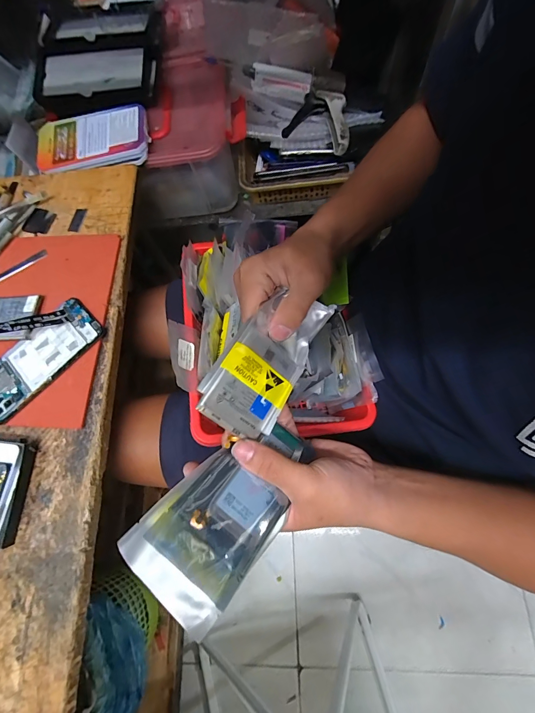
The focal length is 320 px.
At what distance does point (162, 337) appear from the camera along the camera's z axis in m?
0.518

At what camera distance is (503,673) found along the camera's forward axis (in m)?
0.769

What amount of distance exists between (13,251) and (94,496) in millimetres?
342

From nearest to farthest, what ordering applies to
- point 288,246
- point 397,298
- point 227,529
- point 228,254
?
point 227,529 < point 288,246 < point 397,298 < point 228,254

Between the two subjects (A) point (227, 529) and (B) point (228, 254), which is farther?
(B) point (228, 254)

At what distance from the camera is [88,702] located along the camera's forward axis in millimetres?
466

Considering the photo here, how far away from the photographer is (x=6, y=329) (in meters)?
0.344

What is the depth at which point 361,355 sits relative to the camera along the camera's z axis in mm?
366

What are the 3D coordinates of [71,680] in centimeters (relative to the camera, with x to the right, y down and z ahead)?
(-17.9, 29.6, 29.5)

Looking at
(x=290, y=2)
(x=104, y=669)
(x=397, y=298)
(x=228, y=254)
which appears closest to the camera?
(x=397, y=298)

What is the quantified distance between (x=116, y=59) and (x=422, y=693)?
4.787ft

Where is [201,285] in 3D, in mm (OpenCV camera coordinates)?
(-79, -85, 386)

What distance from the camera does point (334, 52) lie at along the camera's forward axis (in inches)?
20.07

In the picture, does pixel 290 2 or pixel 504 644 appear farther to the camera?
pixel 504 644

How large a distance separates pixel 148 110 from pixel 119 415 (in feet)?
1.543

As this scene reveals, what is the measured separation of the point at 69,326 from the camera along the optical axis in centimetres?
38.7

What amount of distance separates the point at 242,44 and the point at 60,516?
68.9 cm

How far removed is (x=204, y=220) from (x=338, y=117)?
0.955ft

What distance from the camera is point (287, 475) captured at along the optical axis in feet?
0.793

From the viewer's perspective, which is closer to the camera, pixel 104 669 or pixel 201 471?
pixel 201 471

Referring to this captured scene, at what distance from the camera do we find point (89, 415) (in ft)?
1.188

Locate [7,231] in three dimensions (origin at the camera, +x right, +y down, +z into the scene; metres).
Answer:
(-0.352, -0.170, 0.439)

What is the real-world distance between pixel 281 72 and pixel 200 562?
666 millimetres
